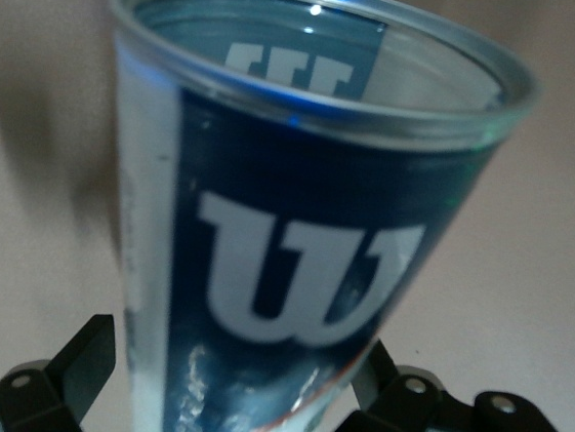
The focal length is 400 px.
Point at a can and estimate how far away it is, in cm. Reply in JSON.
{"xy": [312, 124], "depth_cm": 9.8}
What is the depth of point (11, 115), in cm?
11.8
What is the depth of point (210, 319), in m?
0.115
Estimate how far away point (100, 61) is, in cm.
11.0
